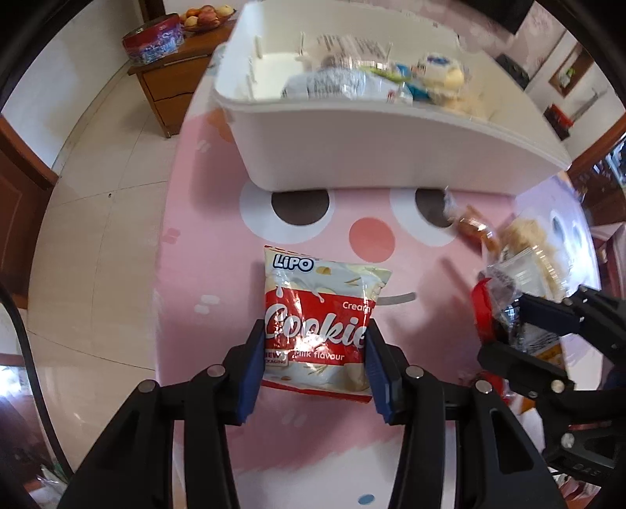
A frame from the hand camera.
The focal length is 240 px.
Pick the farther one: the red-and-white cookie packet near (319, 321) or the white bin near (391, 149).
the white bin
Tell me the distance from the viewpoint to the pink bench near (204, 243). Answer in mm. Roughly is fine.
142 mm
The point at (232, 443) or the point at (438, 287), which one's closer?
the point at (232, 443)
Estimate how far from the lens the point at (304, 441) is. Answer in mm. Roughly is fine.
114 mm
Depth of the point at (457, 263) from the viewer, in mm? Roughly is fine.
152 mm
